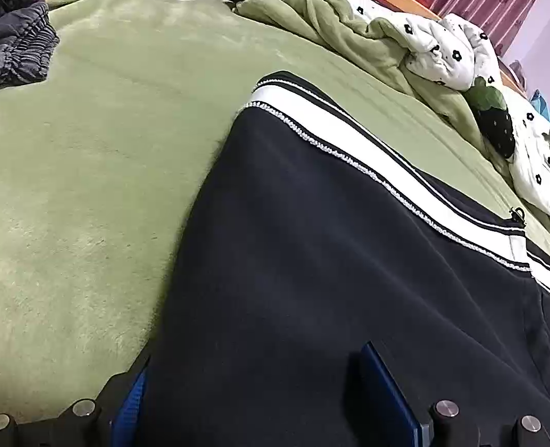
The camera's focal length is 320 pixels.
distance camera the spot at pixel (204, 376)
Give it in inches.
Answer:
3.6 inches
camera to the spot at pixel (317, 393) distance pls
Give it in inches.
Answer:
3.9 inches
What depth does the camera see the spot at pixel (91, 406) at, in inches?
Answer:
2.4 inches
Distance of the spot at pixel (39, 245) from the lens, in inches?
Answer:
4.1 inches
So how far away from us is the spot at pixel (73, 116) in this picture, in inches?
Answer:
6.6 inches
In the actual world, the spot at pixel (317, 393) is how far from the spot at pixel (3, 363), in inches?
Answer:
4.4 inches
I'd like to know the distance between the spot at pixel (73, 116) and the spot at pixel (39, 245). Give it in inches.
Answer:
4.2 inches
